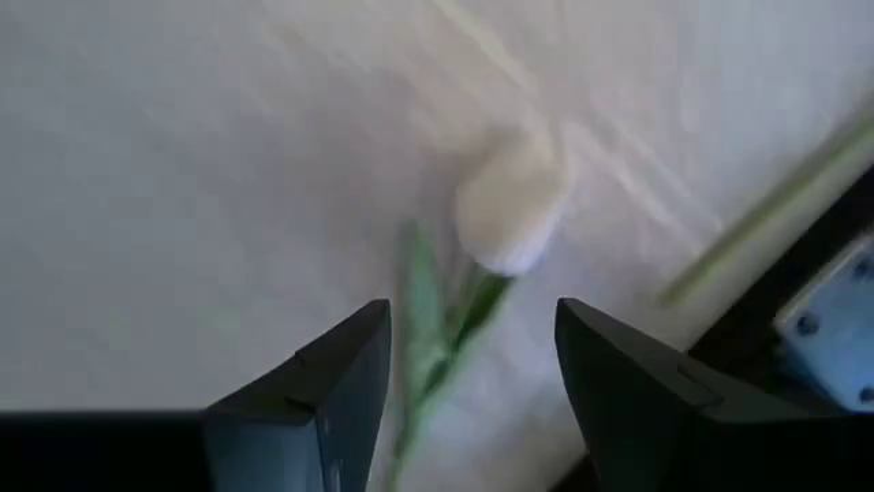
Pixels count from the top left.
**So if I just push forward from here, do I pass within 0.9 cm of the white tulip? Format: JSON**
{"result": false}

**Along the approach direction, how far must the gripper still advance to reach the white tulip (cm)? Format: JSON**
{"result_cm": 7.1}

